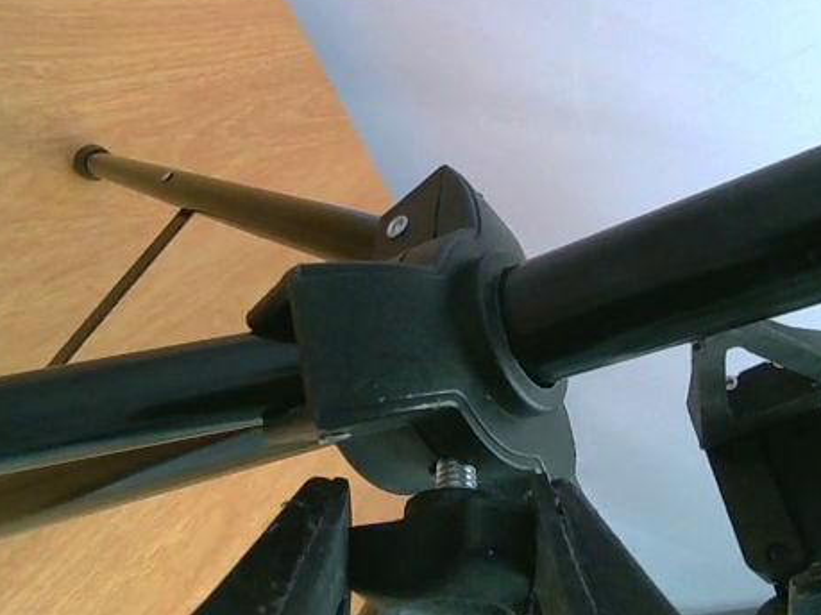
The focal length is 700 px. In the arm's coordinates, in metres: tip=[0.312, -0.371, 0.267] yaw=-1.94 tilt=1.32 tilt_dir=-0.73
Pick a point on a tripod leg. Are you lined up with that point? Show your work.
Tripod leg: pixel (322, 229)
Where the gripper would land if lowered vertically: (439, 516)
Error right in the image ≈ 0.014 m (as if seen from straight overhead; perspective puts the point's pixel left of the landing spot)
Error up in the image ≈ 0.089 m
Image right, in the arm's axes = (cos(yaw), sin(yaw)) = (cos(-1.94), sin(-1.94)) = (-0.361, -0.933)
Image up, in the arm's axes = (-sin(yaw), cos(yaw)) = (0.933, -0.361)
Move = error right · image right + error up · image up = 0.014 · (-0.361, -0.933) + 0.089 · (0.933, -0.361) = (0.078, -0.045) m
New position = tip + move = (0.312, -0.371) + (0.078, -0.045) = (0.390, -0.416) m
Distance to move = √(0.078² + (-0.045)²) = 0.090 m
Lined up (within 0.02 m)? 0.090 ≥ 0.02, so no
